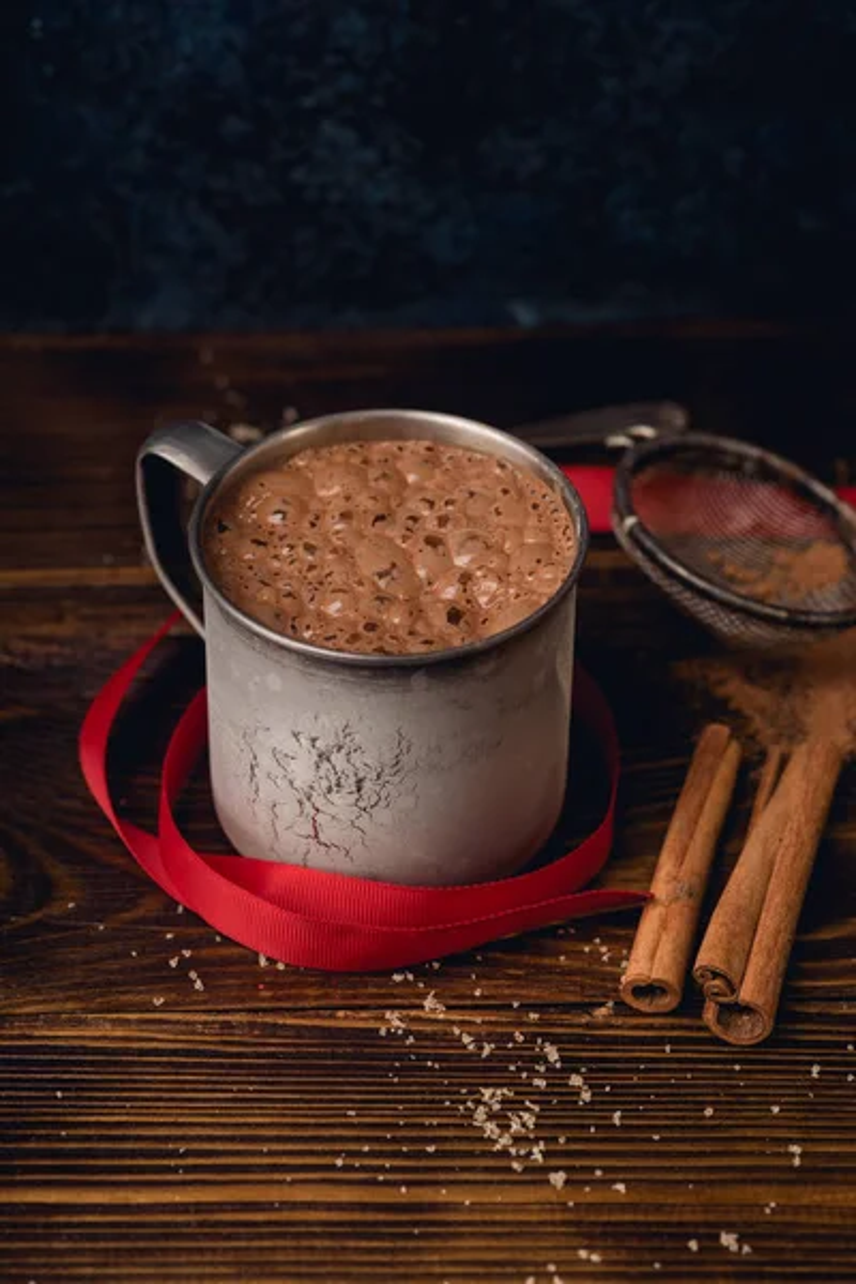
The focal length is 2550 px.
I'm curious how wide the metal mug located at (369,715) is. Measure in cm. Digits only.
9.8
Check whether the width of the mug handle located at (165,501) is under 0.6 centimetres. True or false?
false
please estimate depth for the red ribbon located at (337,897)
Measure in cm. Digits only.
55.3
longest dimension the hot chocolate located at (388,544)
Measure in cm. Digits only.
8.1
